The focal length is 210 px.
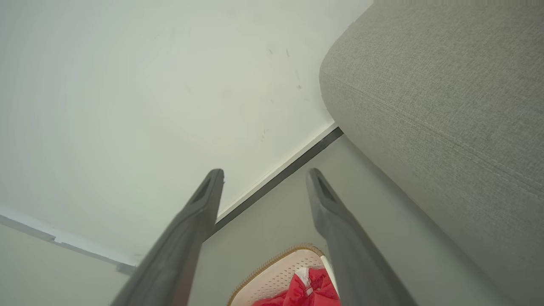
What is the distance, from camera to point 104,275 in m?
0.819

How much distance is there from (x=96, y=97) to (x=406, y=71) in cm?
71.7

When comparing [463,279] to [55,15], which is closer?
[463,279]

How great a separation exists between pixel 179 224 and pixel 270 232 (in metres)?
0.700

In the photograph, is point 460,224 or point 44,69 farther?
point 44,69

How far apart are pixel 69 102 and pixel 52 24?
7.46 inches

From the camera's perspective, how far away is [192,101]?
60.0cm

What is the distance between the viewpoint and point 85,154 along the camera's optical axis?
0.639m

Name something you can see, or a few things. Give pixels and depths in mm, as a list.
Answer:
- basket (280, 272): 501 mm

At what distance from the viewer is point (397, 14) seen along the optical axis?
0.303 meters

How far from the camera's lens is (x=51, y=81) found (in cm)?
50.2

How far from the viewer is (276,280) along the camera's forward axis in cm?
51.3

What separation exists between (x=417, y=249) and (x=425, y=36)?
1.290ft

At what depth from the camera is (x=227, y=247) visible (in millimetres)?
861

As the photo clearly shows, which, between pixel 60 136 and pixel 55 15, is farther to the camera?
pixel 60 136

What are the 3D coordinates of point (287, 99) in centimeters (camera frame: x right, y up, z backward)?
(5.0, 21.7, -64.3)

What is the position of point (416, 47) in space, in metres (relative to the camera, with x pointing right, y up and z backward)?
(0.180, 0.152, -0.248)

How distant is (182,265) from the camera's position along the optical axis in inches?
2.50
